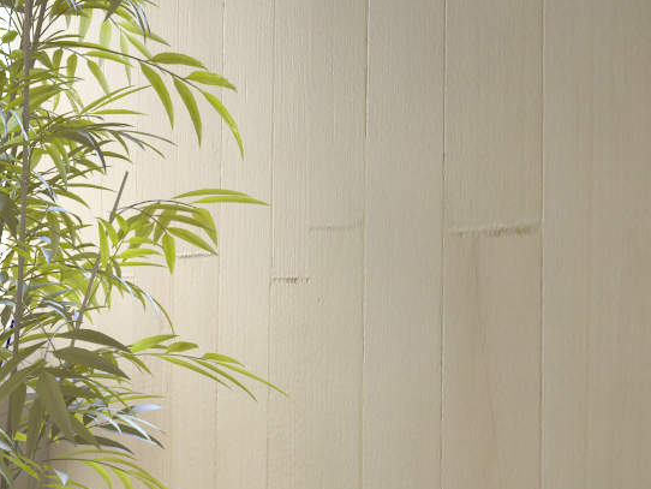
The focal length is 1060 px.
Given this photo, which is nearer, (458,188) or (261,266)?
(458,188)

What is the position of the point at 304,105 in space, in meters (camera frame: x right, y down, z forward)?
(-0.03, -0.23, 1.74)

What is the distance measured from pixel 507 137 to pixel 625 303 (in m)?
0.28

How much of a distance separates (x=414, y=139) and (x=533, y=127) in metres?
0.23

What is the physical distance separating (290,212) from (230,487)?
0.51m

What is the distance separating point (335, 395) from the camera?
163 cm

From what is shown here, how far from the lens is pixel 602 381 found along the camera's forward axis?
3.95ft

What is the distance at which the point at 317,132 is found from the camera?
1.71 metres

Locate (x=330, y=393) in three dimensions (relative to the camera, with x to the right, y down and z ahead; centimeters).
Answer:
(1, 23, 165)

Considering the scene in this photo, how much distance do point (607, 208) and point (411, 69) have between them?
1.39 feet

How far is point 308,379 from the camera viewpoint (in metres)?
1.70

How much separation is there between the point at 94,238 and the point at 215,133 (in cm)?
59

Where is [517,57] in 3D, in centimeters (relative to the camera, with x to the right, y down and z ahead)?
(24, -24, 134)

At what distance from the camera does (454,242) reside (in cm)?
142

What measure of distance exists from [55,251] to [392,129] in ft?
1.67

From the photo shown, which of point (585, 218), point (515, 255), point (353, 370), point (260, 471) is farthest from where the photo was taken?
point (260, 471)

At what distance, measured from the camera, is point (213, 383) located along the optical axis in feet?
6.41

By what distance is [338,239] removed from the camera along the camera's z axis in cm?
165

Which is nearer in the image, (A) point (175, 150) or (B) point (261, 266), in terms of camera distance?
(B) point (261, 266)

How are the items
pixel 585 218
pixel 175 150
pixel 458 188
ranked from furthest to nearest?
pixel 175 150, pixel 458 188, pixel 585 218

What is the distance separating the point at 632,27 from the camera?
1.19 meters

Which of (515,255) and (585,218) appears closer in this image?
(585,218)

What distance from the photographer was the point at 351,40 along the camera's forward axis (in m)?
1.64
